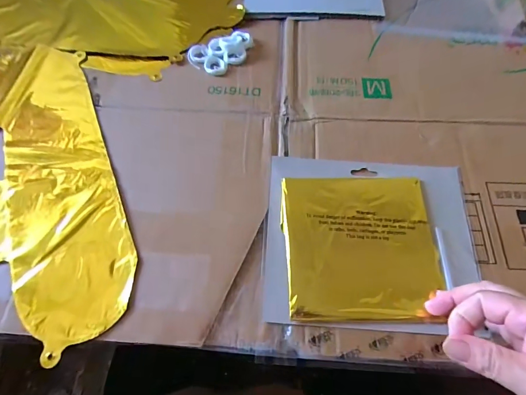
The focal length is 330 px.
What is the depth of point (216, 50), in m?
0.415
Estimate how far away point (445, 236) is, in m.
0.310
